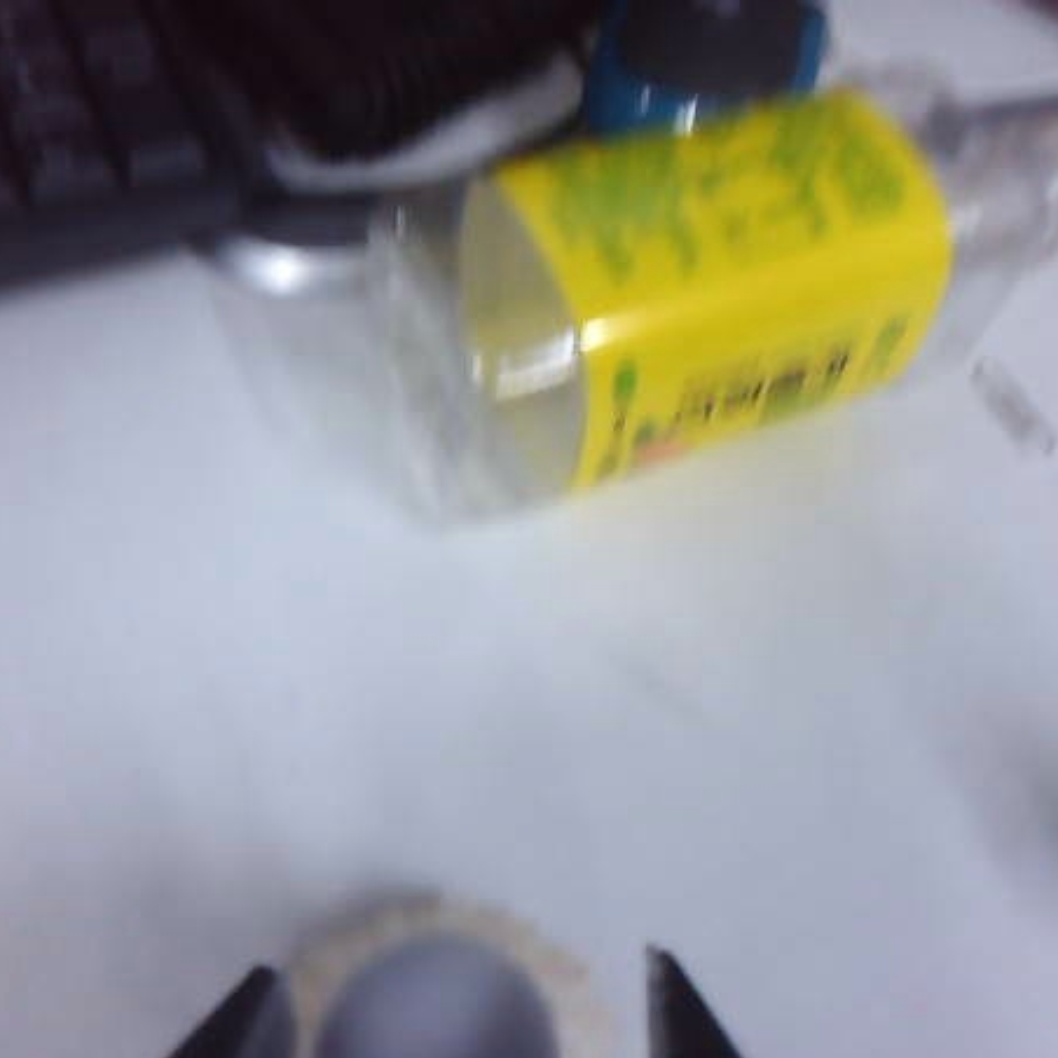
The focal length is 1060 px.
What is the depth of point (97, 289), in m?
0.243
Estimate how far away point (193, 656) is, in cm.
20.4
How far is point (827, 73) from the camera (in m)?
0.316
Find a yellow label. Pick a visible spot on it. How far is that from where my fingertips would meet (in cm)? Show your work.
Where the fingertips would meet: at (468, 990), depth ≈ 9.5 cm
Yellow label: at (752, 268), depth ≈ 19.7 cm
Forward = object depth - fingertip depth = 19.7 - 9.5 = 10.2 cm
Right of the fingertips ≈ 4.3 cm
Down from the fingertips ≈ -9.3 cm
Distance = sqrt(forward^2 + right^2 + down^2) = sqrt(10.2^2 + 4.3^2 + (-9.3)^2) = 14.5 cm
